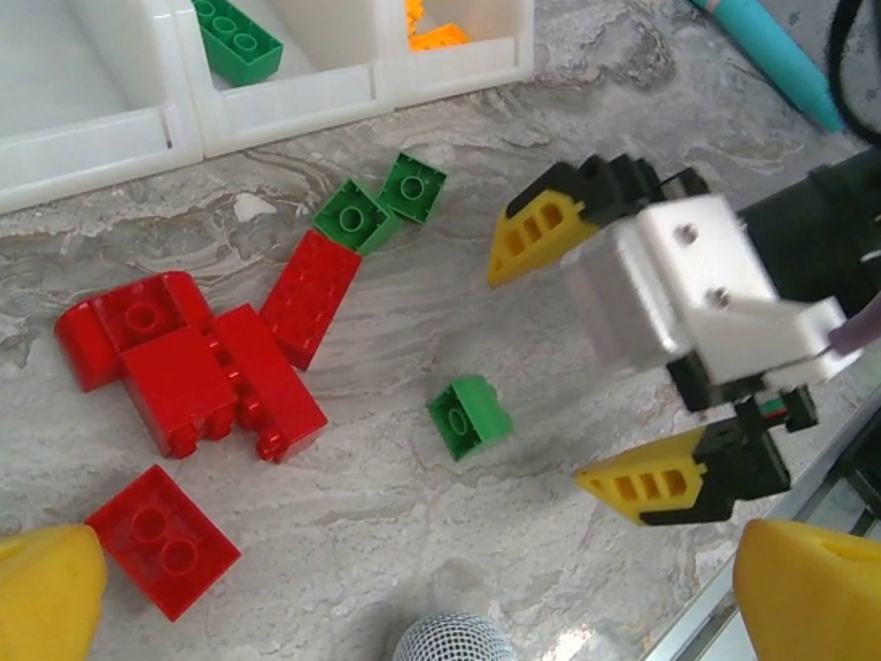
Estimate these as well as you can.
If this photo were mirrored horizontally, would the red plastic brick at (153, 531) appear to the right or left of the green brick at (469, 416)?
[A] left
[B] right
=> [B]
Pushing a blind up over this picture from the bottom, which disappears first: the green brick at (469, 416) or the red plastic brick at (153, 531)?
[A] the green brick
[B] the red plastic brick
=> [B]
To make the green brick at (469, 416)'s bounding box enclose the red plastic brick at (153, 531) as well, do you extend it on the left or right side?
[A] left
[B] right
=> [A]
